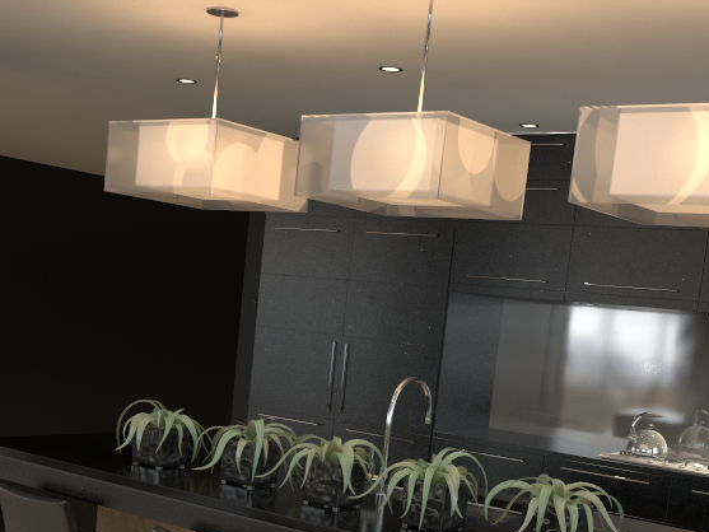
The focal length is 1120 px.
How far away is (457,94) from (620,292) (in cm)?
139

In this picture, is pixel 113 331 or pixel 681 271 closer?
pixel 681 271

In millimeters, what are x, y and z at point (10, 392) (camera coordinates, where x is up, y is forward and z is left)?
(-1148, 10189, 3175)

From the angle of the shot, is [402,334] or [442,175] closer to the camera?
[442,175]

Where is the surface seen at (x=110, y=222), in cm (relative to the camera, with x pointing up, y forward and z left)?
(43, 1113, 240)

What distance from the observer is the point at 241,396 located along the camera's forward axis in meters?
7.46

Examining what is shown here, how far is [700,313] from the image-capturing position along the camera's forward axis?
20.4 feet

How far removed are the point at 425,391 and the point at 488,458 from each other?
254 centimetres

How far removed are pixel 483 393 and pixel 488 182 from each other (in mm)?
3566

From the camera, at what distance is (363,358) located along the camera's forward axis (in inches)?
272

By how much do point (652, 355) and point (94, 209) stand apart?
20.2ft

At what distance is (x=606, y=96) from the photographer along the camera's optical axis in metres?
5.27

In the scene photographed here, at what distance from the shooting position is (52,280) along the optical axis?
10.6m

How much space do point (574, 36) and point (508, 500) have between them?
1.68m

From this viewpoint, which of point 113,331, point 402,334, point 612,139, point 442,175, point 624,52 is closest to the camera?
point 612,139

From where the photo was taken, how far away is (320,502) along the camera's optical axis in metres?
3.50

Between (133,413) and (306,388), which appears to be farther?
(133,413)

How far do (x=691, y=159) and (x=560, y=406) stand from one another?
4054 mm

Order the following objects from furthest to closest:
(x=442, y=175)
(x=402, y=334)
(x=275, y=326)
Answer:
(x=275, y=326) → (x=402, y=334) → (x=442, y=175)

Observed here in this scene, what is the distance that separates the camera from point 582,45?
173 inches

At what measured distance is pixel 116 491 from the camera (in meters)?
3.69

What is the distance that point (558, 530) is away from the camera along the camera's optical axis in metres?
3.04

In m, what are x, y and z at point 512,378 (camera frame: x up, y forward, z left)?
(-0.71, 7.09, -0.99)
